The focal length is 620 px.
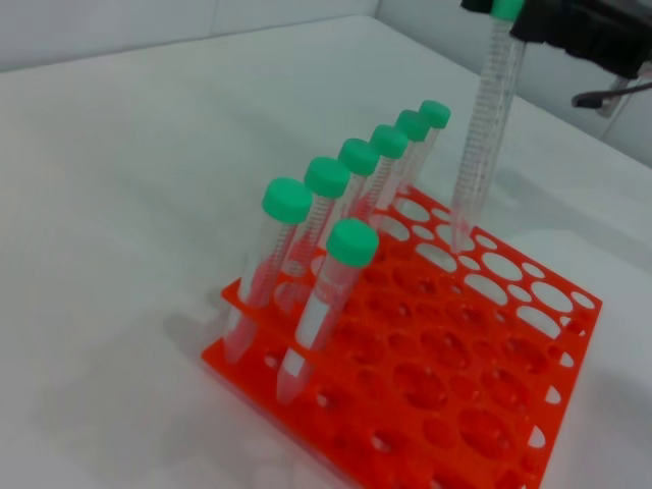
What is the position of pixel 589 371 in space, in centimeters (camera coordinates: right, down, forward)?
(19.2, 8.8, 44.6)

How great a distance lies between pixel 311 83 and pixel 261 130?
0.492 ft

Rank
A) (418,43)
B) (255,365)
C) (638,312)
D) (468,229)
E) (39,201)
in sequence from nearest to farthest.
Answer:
(255,365) → (39,201) → (468,229) → (638,312) → (418,43)

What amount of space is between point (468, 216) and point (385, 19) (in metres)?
0.61

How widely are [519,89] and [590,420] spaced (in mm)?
615

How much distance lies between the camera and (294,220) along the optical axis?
0.913ft

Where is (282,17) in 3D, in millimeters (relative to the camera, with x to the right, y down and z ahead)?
(-45, -283, 769)

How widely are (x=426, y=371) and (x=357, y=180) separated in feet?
0.36

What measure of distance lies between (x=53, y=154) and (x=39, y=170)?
0.90 inches

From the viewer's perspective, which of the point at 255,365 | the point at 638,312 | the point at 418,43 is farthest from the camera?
the point at 418,43

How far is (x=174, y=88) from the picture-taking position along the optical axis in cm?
56.2

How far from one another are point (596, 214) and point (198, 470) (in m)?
0.54

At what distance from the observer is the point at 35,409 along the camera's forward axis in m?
0.28

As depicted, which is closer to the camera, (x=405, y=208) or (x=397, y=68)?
(x=405, y=208)

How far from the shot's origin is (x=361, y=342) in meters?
0.32

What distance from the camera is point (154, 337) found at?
33.5cm

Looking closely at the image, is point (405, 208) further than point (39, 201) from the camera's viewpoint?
Yes

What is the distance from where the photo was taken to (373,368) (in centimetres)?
30.0

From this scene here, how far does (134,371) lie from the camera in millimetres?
314

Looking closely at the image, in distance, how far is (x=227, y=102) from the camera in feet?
1.89

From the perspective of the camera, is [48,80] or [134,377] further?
[48,80]

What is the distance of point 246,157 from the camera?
512mm

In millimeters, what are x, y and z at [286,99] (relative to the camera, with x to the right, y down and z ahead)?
(-33, -150, 628)
